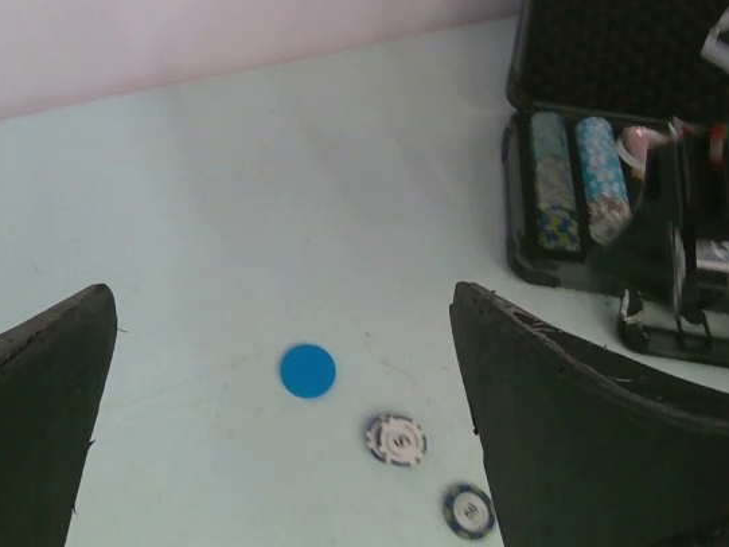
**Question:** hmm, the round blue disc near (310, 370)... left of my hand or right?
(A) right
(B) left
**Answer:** A

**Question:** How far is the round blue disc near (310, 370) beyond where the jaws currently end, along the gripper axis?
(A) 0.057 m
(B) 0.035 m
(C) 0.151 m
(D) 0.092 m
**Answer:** C

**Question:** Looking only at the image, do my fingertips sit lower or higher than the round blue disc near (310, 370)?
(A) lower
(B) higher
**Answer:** B

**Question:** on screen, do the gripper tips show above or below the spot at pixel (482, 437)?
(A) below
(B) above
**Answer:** B

